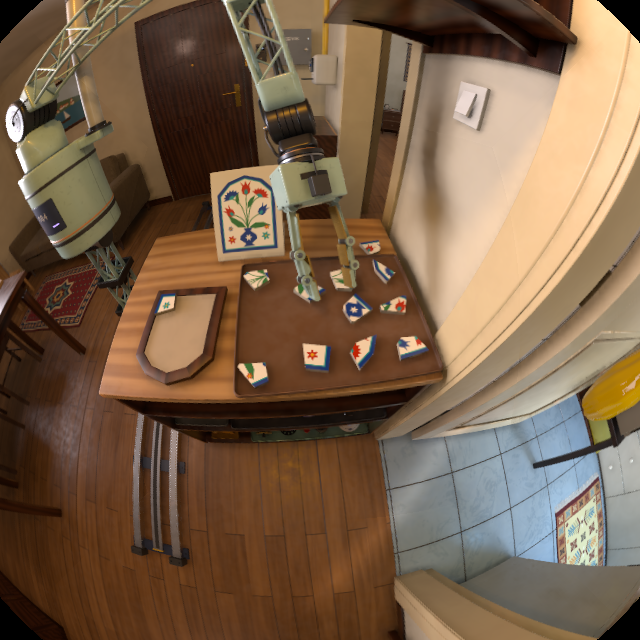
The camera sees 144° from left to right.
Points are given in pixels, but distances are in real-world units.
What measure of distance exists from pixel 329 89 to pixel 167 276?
6.569 ft

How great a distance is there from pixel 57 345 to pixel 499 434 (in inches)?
123.45

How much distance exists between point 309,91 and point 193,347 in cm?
240.7

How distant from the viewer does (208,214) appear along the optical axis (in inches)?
84.21

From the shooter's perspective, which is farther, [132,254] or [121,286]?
[132,254]

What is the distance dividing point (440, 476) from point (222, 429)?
1.004 m

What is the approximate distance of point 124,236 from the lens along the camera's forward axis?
201.5 cm

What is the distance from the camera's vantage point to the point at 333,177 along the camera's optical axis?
412 millimetres

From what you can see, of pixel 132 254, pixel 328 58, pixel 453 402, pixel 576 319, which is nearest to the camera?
pixel 576 319

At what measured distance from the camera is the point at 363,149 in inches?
54.36

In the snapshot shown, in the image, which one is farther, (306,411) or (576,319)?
(306,411)

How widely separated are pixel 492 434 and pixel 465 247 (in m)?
1.197

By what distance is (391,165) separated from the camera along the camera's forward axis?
2.972m

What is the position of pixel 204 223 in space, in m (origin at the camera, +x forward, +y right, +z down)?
(2.049, -1.052, -0.879)

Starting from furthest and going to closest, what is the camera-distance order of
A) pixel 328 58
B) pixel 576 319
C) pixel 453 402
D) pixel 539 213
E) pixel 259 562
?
pixel 328 58
pixel 259 562
pixel 453 402
pixel 576 319
pixel 539 213

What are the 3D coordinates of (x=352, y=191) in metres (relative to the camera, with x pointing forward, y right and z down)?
(1.647, 0.231, -0.913)

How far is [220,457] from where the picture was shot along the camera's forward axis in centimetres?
101.0

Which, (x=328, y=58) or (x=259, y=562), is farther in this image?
(x=328, y=58)

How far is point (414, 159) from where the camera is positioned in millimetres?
541

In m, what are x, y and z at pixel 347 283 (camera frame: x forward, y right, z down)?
(0.530, 0.058, -0.077)

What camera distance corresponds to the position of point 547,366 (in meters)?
0.389

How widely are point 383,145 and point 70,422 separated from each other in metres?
5.229

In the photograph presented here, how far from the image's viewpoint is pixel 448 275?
19.18 inches
